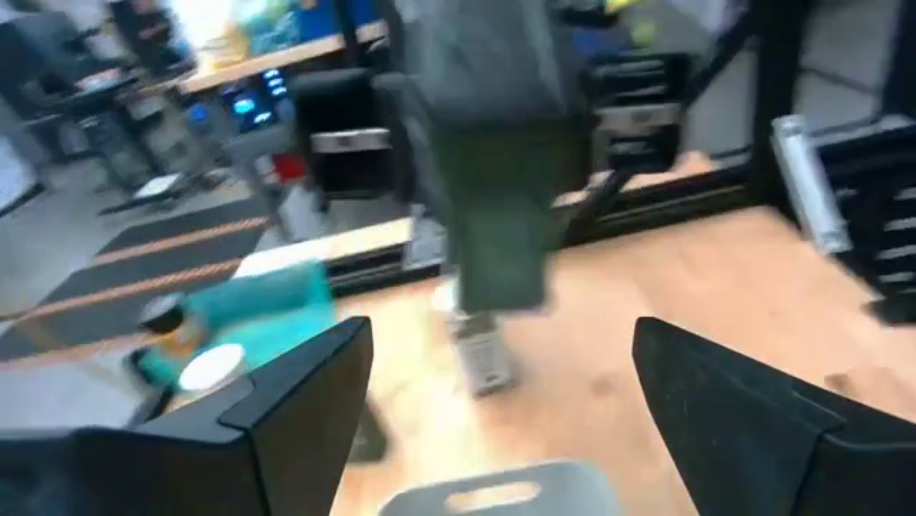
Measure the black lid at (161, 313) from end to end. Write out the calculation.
Real size ~ 3.9 cm
Edge pixels: (142, 313), (182, 313)
Apparent size = 182 - 142 = 40 px
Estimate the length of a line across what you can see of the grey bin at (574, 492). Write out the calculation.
Real size ~ 11.1 cm
Edge pixels: (415, 488), (608, 488)
Apparent size = 608 - 415 = 193 px
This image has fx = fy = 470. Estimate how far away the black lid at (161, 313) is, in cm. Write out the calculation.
Depth = focal length * real size / apparent size = 470 * 3.9 / 40 = 45.8 cm
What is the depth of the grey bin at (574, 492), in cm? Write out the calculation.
Depth = focal length * real size / apparent size = 470 * 11.1 / 193 = 27.0 cm
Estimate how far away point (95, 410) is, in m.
1.89
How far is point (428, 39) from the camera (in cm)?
9.9
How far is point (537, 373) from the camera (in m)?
0.43
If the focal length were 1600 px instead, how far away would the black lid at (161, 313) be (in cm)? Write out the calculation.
Depth = focal length * real size / apparent size = 1600 * 3.9 / 40 = 156.0 cm
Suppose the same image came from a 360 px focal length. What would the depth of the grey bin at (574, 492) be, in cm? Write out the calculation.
Depth = focal length * real size / apparent size = 360 * 11.1 / 193 = 20.7 cm
